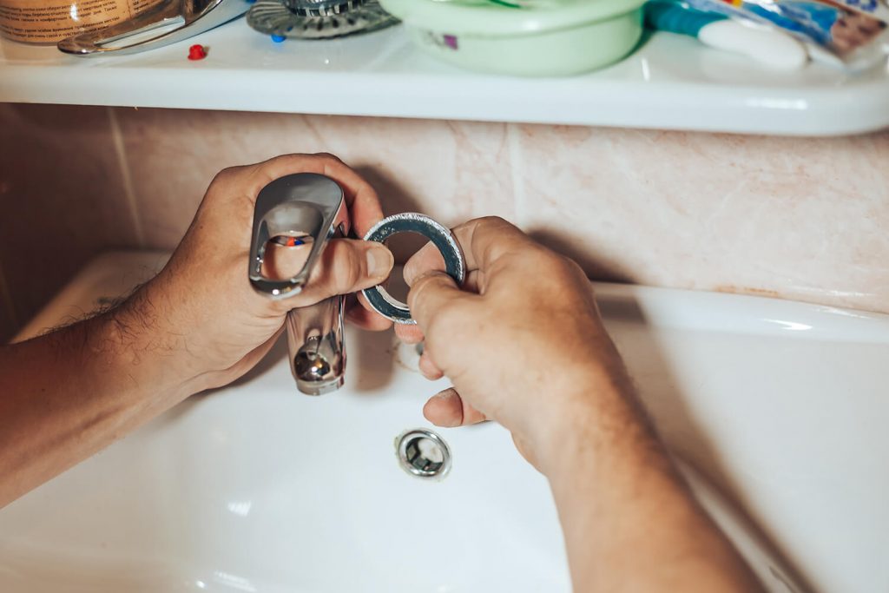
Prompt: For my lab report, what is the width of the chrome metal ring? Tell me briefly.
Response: The width across the chrome metal ring works out to 5.3 centimeters.

